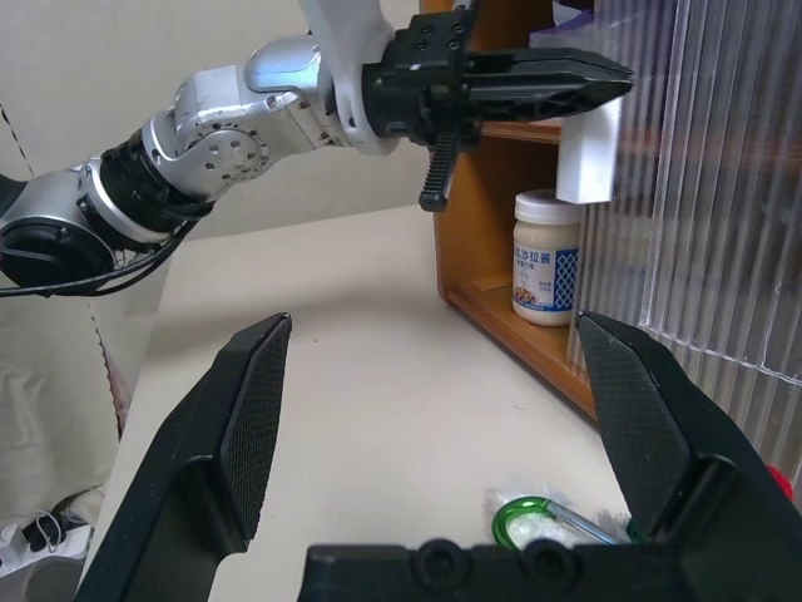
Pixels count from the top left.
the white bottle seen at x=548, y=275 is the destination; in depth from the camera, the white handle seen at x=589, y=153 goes farther
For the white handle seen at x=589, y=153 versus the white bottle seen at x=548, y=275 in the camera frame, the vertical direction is up.
